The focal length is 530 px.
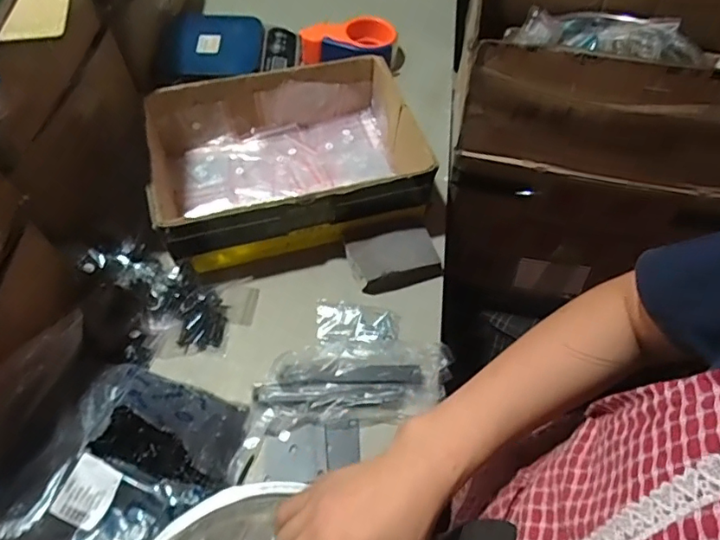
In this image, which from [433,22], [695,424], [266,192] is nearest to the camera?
[695,424]

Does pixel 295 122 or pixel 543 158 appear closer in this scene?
pixel 543 158

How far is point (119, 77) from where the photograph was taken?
25.26 inches

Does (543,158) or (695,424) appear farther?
(543,158)

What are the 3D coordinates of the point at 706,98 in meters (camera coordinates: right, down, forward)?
(0.347, -0.172, 0.531)

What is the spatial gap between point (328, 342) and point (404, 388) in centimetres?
9.4

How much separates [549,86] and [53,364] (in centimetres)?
56.4

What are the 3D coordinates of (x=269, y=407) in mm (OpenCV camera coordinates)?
(-88, 134, 516)

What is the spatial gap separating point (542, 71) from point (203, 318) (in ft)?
1.46

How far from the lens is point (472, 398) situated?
405 mm

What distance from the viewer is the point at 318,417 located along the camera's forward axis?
521 mm

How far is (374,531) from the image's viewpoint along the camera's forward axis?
1.132 ft

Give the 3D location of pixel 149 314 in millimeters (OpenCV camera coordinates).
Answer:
(-224, 47, 564)

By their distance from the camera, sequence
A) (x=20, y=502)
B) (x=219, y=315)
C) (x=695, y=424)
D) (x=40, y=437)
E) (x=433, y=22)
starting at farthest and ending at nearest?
(x=433, y=22)
(x=219, y=315)
(x=40, y=437)
(x=20, y=502)
(x=695, y=424)

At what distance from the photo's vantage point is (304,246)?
0.61m

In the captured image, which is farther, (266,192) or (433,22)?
(433,22)

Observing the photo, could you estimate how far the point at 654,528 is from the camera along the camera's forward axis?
23.5cm

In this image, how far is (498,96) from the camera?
58.9 centimetres

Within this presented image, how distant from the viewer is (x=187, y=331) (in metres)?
0.56

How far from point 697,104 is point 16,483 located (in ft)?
2.31

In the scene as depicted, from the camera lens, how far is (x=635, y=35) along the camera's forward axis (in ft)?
2.38

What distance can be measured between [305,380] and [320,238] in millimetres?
171

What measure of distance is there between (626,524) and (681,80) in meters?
0.46
